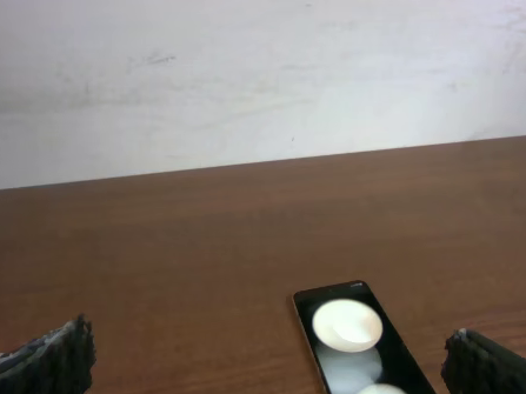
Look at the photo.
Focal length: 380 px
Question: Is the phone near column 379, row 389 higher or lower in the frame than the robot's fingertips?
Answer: The phone near column 379, row 389 is lower in the frame.

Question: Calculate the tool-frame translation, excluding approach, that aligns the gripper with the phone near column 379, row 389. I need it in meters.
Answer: You'd move 0.071 m to the right and 0.152 m down.

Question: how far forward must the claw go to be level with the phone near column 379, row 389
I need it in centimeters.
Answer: Close to 11.0 cm.

